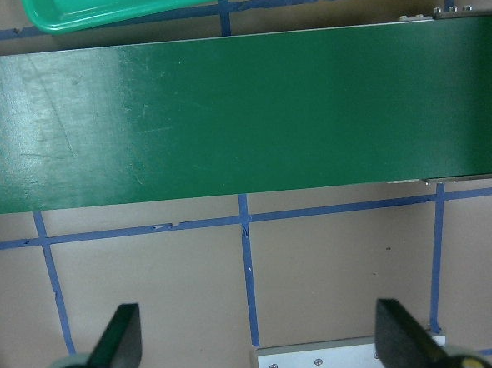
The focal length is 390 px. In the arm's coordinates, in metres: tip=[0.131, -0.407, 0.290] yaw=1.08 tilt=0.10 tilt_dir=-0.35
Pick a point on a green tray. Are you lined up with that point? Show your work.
Green tray: at (62, 0)
Spot straight below the gripper: (235, 181)
Gap right in the image ≈ -0.172 m
Gap up in the image ≈ 0.181 m
Image right, in the arm's axes = (cos(yaw), sin(yaw)) = (cos(1.08), sin(1.08)) = (0.471, 0.882)
Image up, in the arm's axes = (-sin(yaw), cos(yaw)) = (-0.882, 0.471)
Move = gap right * image right + gap up * image up = -0.172 * (0.471, 0.882) + 0.181 * (-0.882, 0.471) = (-0.241, -0.066) m
Target = tip + move = (0.131, -0.407) + (-0.241, -0.066) = (-0.110, -0.473) m
Length of the move = sqrt((-0.241)^2 + (-0.066)^2) = 0.250 m
Lined up (within 0.02 m)? 0.250 >= 0.02, so no
